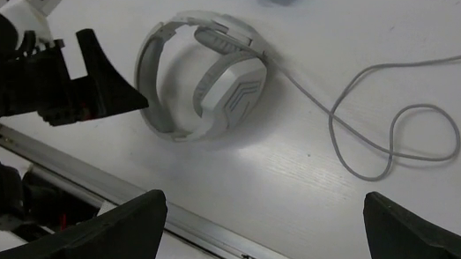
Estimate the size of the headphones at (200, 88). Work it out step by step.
Actual span: about 17.7 cm
Edges: (200, 11), (200, 138)
Span in the image = 138 - 11 = 127 px
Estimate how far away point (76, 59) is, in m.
0.68
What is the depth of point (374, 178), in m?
0.44
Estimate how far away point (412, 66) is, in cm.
45.6
